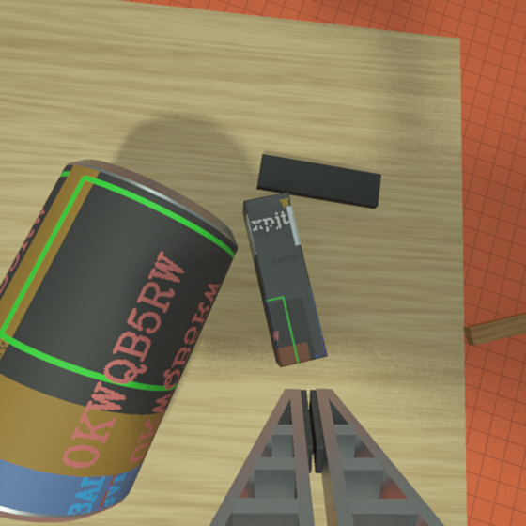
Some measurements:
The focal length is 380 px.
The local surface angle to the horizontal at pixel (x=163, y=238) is 24 degrees.
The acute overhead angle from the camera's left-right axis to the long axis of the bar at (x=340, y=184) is 9 degrees.
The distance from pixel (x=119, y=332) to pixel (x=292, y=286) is 8 cm.
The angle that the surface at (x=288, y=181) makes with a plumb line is 90 degrees.
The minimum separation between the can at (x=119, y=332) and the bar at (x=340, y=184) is 4 cm.
